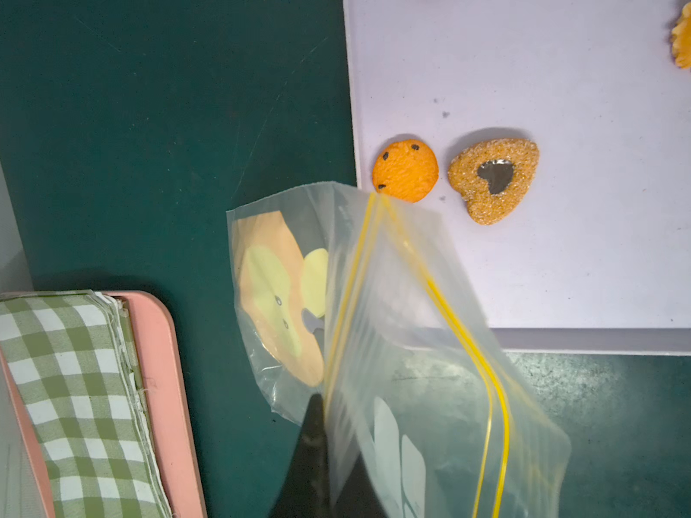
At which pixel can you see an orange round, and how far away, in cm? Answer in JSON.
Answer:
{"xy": [405, 171], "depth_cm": 19.4}

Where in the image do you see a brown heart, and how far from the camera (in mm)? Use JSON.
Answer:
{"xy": [492, 180], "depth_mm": 188}

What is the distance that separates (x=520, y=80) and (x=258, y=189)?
0.607ft

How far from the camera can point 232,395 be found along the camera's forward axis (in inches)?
10.49

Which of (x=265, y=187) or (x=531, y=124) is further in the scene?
(x=265, y=187)

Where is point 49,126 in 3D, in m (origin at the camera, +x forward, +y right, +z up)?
(0.236, -0.263, 0.110)

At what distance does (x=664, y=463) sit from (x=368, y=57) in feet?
1.077

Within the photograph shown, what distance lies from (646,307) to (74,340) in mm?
463

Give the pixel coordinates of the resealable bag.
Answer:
(386,314)

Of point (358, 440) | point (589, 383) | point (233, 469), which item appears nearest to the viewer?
point (358, 440)

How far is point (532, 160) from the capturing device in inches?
7.20

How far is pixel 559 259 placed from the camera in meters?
0.200

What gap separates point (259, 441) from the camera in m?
0.273

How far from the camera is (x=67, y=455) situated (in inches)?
12.08

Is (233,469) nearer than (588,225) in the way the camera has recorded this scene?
No

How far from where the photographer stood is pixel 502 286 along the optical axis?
209 mm

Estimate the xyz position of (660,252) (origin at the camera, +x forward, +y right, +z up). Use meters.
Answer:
(0.192, 0.191, 0.004)

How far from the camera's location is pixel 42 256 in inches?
10.52

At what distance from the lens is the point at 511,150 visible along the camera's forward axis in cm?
18.3

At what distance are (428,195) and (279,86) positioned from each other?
128mm
